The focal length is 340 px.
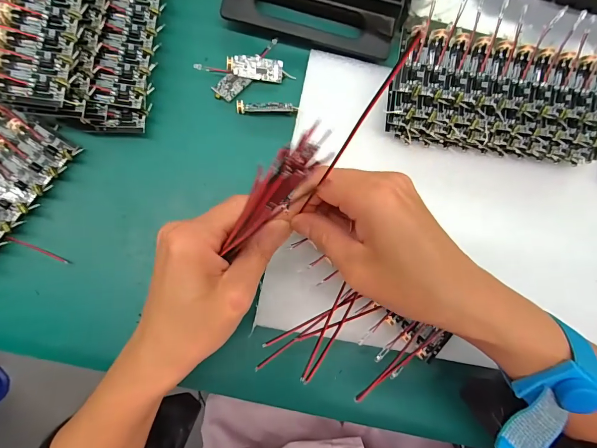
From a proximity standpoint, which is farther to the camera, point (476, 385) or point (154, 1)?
point (154, 1)

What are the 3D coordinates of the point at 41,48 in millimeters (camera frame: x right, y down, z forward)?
(-162, -111, 217)

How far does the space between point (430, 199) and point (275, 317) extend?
0.155 meters

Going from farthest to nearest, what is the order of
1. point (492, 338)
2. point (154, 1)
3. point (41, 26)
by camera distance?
point (154, 1) → point (41, 26) → point (492, 338)

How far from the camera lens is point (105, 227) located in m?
0.251

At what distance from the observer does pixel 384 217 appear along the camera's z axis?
15.0 cm

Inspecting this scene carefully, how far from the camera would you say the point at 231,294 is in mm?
172

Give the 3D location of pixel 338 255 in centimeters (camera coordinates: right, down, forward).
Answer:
(2.0, 1.6, 17.0)

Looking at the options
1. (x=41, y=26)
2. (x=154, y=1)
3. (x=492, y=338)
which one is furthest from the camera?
(x=154, y=1)

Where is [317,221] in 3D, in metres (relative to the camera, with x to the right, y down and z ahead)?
(0.011, -0.001, 0.182)

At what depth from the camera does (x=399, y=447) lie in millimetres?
341

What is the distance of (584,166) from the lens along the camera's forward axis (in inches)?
10.86

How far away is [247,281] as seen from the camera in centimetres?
17.8

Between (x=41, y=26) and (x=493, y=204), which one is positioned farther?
(x=493, y=204)

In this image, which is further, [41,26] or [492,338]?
[41,26]

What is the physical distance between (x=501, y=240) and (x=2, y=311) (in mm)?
379

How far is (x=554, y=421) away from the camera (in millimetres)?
154

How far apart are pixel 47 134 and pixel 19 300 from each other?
0.388ft

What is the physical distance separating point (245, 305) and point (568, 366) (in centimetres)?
15.4

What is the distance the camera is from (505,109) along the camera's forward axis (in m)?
0.242

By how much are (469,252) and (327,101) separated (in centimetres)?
17.1

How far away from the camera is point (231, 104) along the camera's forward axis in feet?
0.881

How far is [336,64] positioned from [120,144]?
178 millimetres
